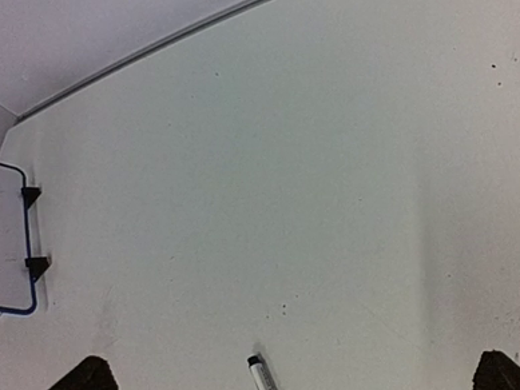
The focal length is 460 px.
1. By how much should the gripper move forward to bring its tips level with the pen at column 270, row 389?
14.6 centimeters along the approach axis.
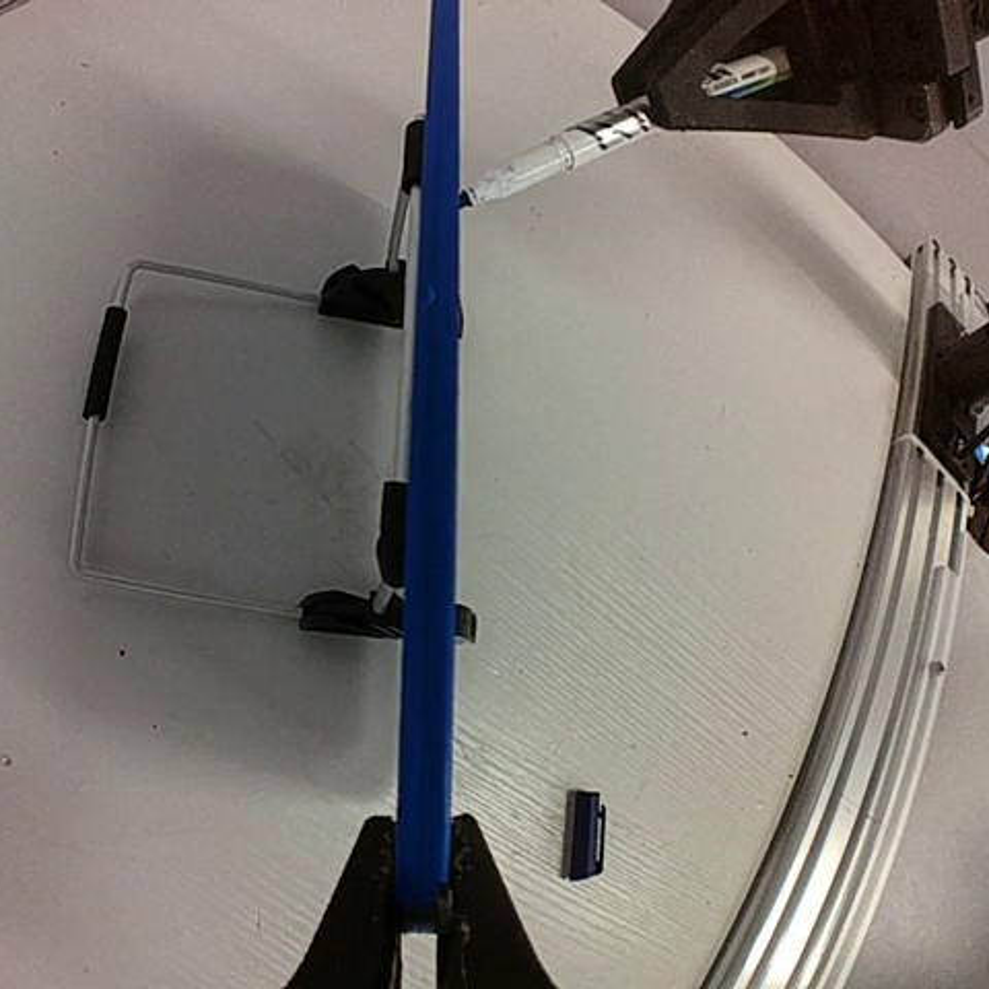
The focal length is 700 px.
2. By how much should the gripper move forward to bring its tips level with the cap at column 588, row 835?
12.6 centimeters along the approach axis.
